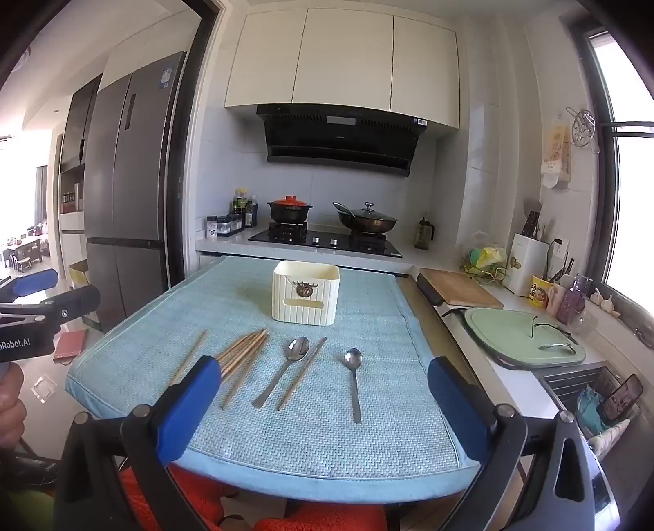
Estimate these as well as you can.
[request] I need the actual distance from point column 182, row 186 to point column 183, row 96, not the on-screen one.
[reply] Approximately 457 millimeters
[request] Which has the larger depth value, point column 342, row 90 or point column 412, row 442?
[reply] Point column 342, row 90
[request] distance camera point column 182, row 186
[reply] Approximately 935 millimeters
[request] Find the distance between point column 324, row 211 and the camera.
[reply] Approximately 1557 millimeters
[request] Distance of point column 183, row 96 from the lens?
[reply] Approximately 778 millimeters
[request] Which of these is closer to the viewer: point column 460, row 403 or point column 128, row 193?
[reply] Point column 460, row 403
